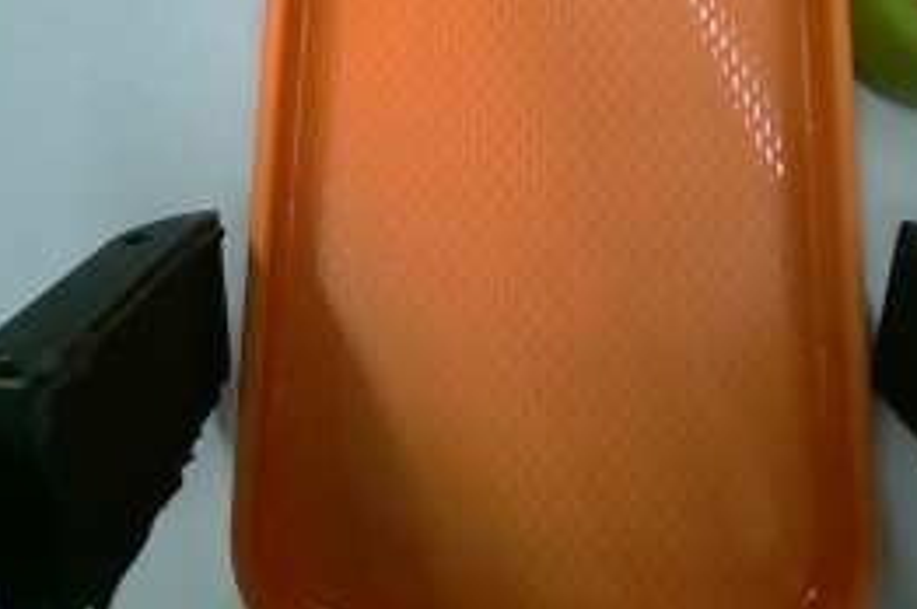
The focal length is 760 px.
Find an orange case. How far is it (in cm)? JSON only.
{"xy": [554, 397], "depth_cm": 8.7}
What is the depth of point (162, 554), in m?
0.091
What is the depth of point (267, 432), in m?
0.086
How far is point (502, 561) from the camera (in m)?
0.084
